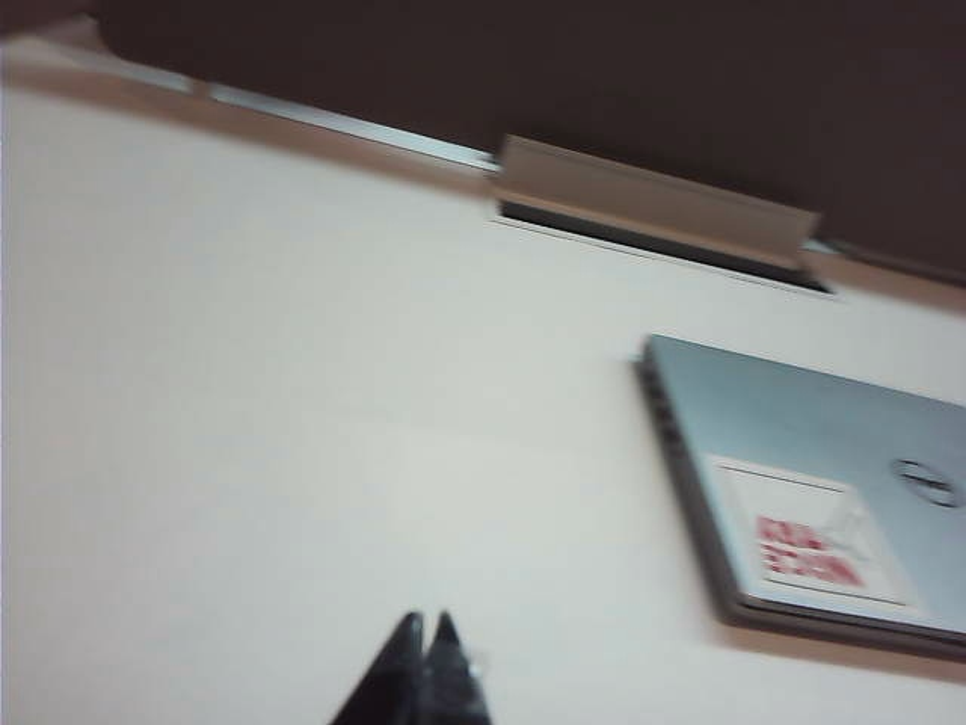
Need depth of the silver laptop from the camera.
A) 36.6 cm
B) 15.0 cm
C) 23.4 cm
A
